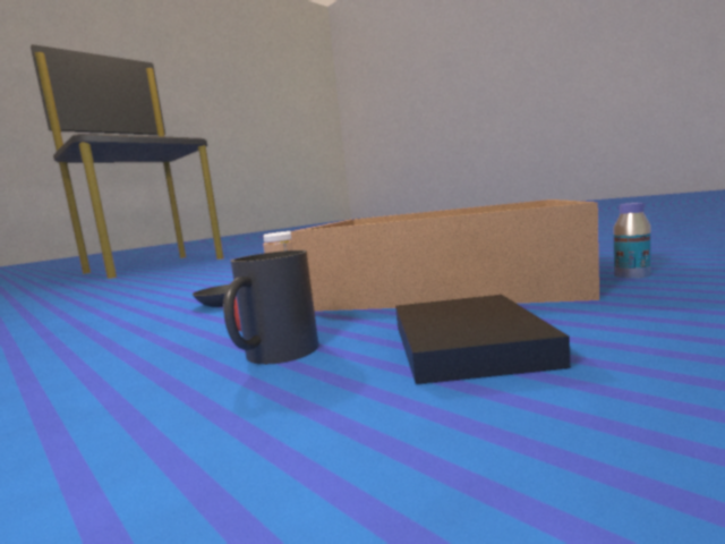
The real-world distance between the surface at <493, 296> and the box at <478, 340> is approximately 0.149 m.
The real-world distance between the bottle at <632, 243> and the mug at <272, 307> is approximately 0.517 m.
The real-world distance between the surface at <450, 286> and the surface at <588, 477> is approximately 0.356 m.
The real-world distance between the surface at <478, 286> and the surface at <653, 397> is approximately 0.279 m.
